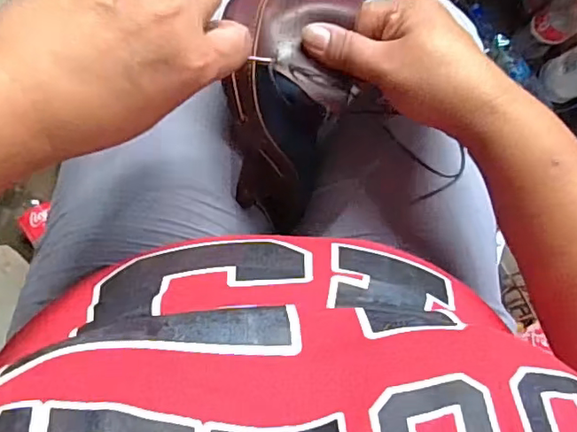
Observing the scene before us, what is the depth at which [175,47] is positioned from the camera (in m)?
0.256

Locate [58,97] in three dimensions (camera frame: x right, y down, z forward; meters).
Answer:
(-0.093, -0.048, 0.237)

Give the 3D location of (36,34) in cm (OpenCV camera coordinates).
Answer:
(-10.2, -7.4, 23.9)

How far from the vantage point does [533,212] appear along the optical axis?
0.293 meters

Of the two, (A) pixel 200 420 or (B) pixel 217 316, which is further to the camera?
(B) pixel 217 316

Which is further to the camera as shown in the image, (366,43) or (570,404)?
(366,43)

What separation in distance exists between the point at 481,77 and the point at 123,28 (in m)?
0.183

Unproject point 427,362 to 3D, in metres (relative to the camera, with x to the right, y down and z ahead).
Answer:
(0.050, 0.052, 0.192)

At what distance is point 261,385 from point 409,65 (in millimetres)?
201

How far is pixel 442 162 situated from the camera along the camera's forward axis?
1.298ft

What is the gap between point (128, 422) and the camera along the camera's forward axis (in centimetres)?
17.1

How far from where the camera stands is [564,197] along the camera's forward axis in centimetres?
27.9

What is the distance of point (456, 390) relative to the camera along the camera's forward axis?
180 millimetres

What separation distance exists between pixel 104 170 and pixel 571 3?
644mm

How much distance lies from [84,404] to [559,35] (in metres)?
0.763

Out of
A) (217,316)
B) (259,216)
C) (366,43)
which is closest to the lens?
(217,316)

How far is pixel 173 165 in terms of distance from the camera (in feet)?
1.258

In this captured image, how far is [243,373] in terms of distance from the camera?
0.198 meters

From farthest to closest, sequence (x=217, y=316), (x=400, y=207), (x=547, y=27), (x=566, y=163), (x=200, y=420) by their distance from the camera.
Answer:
(x=547, y=27) > (x=400, y=207) > (x=566, y=163) > (x=217, y=316) > (x=200, y=420)

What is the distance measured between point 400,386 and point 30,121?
0.176 meters

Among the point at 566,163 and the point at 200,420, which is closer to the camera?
the point at 200,420

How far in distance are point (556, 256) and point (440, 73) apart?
0.118 m

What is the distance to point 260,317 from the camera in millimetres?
220
